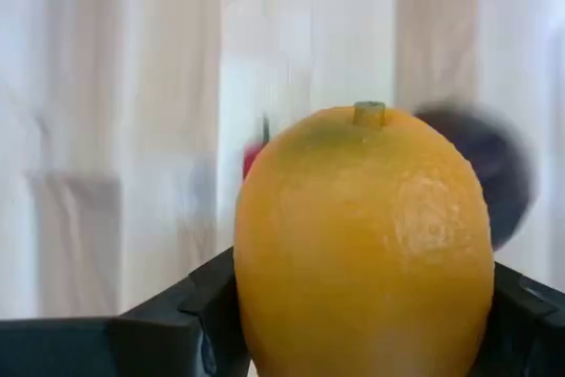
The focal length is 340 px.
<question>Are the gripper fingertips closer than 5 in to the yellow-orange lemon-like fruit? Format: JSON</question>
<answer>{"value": true}</answer>
